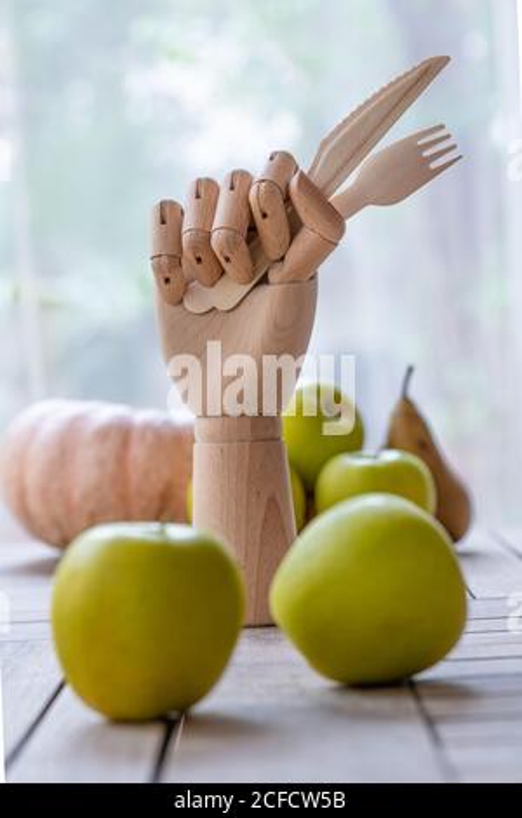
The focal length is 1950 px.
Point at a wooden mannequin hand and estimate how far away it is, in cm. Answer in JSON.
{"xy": [249, 336], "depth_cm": 96.3}
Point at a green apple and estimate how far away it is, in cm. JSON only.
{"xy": [145, 616], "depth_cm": 77.1}
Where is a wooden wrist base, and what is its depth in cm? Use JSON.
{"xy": [246, 498], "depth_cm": 96.0}
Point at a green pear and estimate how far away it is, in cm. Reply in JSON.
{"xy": [434, 458], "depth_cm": 125.8}
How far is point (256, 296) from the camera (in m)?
0.964
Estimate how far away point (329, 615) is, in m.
0.807
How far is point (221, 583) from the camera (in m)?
0.783
